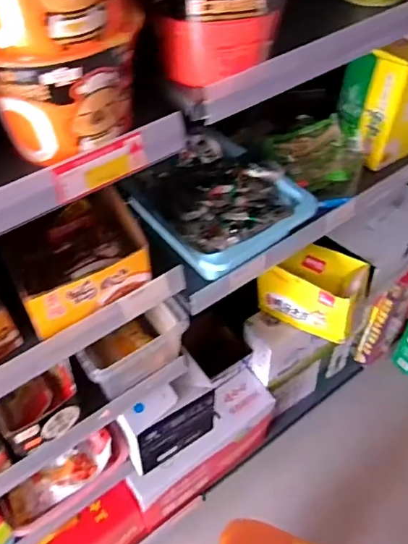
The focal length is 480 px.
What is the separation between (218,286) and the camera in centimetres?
67.8

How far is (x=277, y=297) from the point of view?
1042 millimetres

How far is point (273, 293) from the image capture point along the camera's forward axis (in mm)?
1041

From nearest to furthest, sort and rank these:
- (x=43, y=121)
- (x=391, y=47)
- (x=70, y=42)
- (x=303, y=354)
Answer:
(x=70, y=42), (x=43, y=121), (x=391, y=47), (x=303, y=354)

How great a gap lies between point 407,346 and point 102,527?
973mm

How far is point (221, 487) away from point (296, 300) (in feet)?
3.186

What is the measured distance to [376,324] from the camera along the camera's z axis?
1321mm

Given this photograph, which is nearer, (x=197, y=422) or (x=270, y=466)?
(x=197, y=422)

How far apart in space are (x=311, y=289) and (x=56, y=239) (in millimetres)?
555

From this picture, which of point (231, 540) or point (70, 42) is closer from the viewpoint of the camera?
point (70, 42)

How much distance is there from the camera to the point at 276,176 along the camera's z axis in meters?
0.720

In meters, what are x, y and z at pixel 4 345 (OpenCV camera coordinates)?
(-0.217, 0.078, 0.510)

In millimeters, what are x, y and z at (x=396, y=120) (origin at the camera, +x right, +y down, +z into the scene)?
(305, -245, 771)

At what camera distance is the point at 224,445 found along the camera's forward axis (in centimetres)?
111.8

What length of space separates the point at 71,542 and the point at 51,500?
9.64 inches

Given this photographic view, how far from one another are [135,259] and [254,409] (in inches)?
27.58

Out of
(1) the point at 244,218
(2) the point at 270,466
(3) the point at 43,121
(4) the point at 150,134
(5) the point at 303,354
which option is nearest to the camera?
(3) the point at 43,121

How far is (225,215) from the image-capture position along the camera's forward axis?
67.9cm

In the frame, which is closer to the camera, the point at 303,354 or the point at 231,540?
the point at 231,540

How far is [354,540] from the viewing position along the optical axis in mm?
1724

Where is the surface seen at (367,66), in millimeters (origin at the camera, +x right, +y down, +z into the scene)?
(261, -333, 761)

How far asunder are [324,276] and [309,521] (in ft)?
3.597

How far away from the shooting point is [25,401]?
67.8cm
